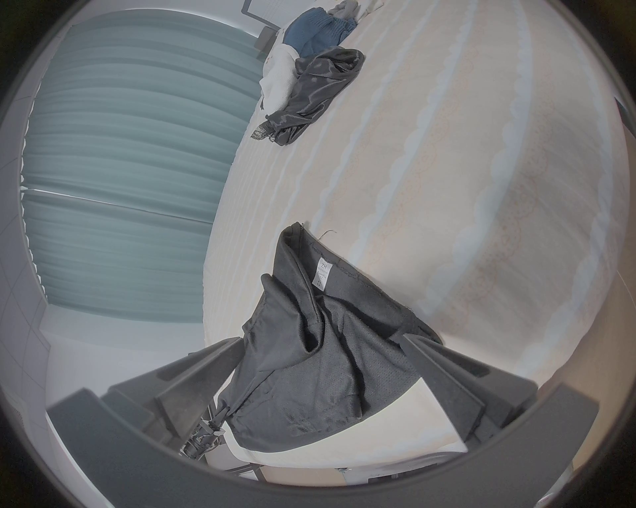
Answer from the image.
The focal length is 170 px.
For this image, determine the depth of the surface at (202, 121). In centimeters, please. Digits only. 97.1
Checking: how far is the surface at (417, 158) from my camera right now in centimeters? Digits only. 11.5
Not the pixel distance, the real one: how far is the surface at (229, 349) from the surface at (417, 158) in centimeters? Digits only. 18.1
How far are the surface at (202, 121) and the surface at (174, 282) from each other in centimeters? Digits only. 170.6
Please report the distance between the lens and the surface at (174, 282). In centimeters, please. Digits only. 162.9
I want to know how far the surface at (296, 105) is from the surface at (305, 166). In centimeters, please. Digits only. 13.0
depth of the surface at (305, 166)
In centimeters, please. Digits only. 24.3
